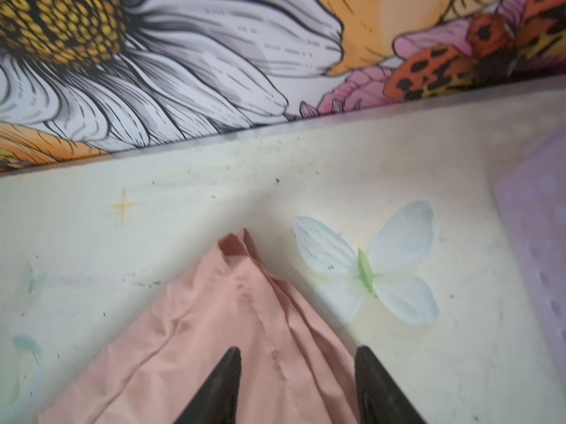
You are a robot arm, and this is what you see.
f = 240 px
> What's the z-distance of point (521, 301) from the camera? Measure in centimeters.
About 13.8 centimeters.
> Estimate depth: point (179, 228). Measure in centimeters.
Depth: 23.6 centimeters.
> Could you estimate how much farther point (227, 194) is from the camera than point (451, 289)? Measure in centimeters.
Around 7.2 centimeters deeper.
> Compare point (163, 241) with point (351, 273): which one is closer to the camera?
Looks like point (351, 273).
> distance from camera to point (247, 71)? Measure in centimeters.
Depth: 17.7 centimeters.
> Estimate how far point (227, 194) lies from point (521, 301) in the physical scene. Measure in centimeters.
It comes to 22.9 centimeters.
